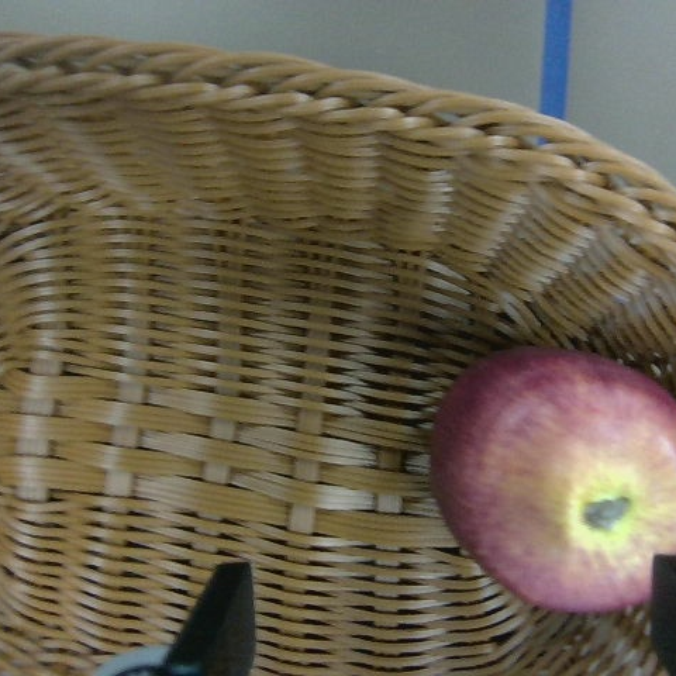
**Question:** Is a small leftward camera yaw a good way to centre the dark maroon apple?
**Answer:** no

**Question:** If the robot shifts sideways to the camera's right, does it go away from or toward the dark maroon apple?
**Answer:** toward

